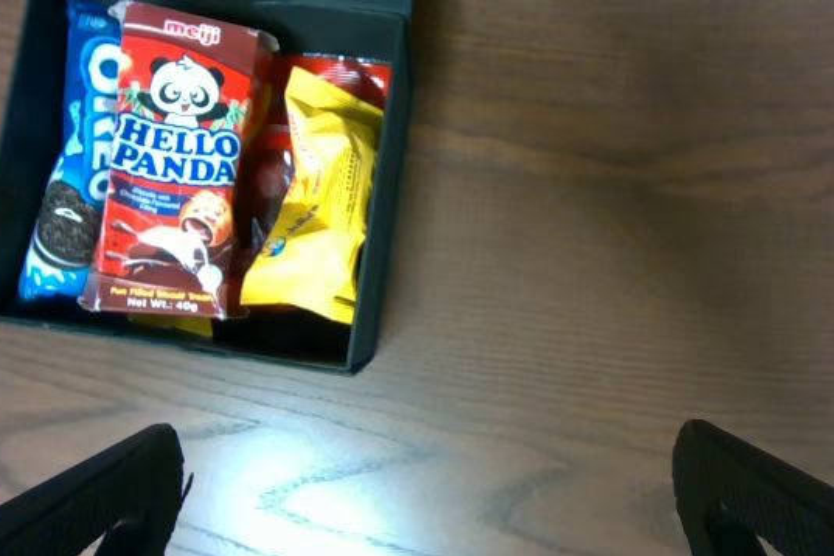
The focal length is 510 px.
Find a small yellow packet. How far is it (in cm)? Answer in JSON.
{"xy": [302, 274], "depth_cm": 23.3}
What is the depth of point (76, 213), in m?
0.26
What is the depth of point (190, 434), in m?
0.32
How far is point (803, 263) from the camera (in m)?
0.31
